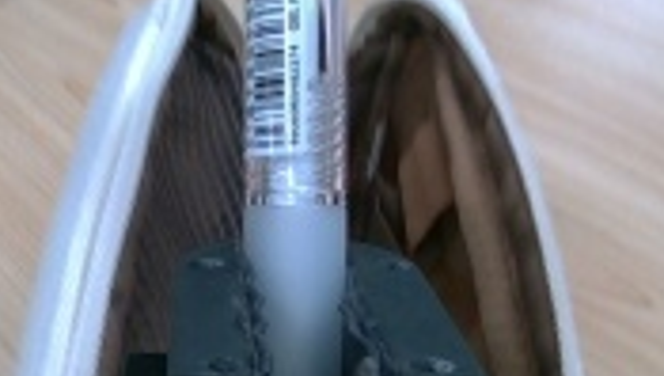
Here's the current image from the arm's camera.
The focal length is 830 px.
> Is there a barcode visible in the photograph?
Yes, a barcode is visible.
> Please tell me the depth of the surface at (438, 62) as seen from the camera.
Approx. 19.0 cm
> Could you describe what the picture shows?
The picture shows a slender, pale cylindrical object with a barcode label positioned at a dark gripper, with white-edged curved shapes on both sides and a light wood-grain surface behind.
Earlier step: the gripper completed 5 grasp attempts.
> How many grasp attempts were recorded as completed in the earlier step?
5 grasp attempts
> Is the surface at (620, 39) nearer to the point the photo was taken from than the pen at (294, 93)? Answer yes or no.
No
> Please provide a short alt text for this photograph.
Barcoded cylindrical object at a dark gripper
